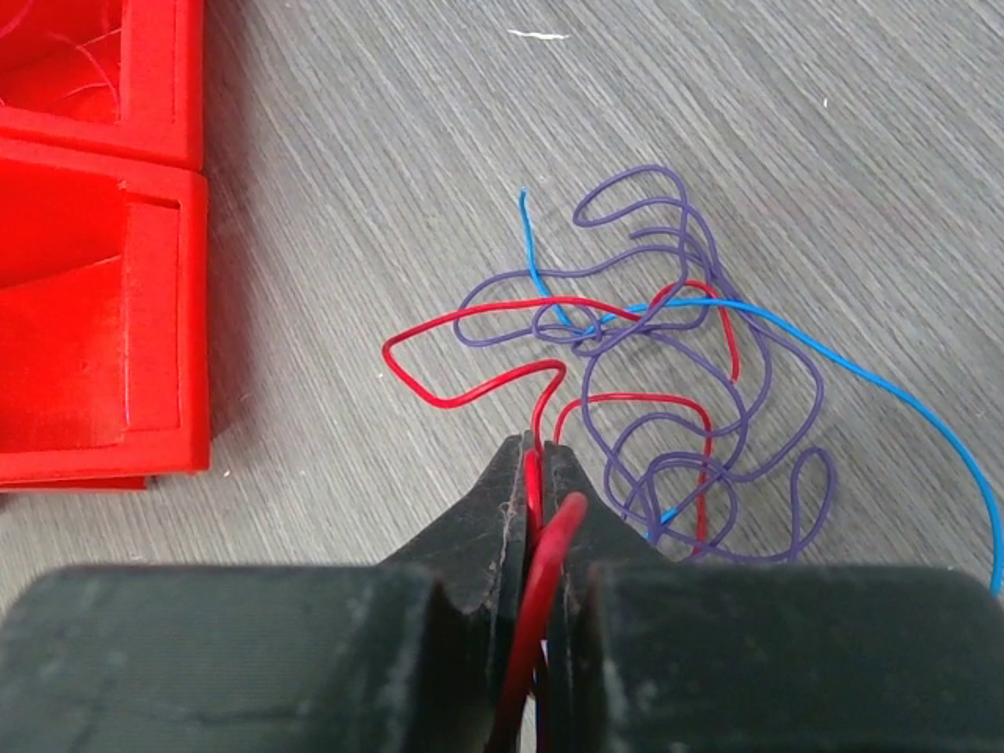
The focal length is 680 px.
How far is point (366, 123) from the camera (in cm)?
28.3
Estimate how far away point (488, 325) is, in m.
0.251
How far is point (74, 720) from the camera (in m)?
0.030
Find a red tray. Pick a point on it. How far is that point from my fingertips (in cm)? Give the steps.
Where the fingertips would meet: at (536, 455), depth ≈ 14.9 cm
Red tray: at (44, 369), depth ≈ 31.1 cm
Forward = object depth - fingertip depth = 31.1 - 14.9 = 16.2 cm
Right of the fingertips ≈ -23.1 cm
Down from the fingertips ≈ -2.1 cm
Straight-line distance = sqrt(forward^2 + right^2 + down^2) = sqrt(16.2^2 + (-23.1)^2 + (-2.1)^2) = 28.3 cm
